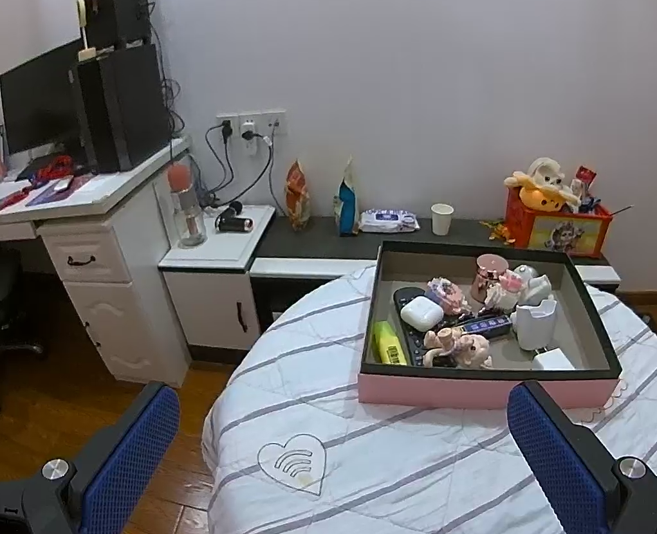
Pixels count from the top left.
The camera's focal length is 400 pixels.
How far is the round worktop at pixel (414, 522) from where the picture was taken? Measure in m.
0.28 metres.
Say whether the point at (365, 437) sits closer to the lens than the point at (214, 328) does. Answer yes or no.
Yes.
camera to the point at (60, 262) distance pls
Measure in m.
1.01 metres.
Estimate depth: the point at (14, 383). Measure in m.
1.27 metres.
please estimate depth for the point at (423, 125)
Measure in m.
1.23 metres.
